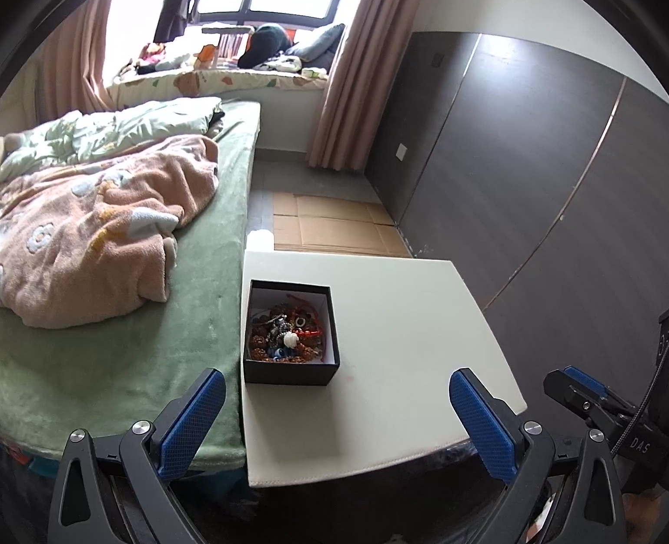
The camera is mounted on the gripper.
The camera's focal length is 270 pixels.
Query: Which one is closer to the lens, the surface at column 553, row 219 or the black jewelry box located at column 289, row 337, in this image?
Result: black jewelry box located at column 289, row 337
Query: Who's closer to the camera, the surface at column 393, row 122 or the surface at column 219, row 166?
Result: surface at column 219, row 166
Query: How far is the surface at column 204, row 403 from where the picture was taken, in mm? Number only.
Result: 86
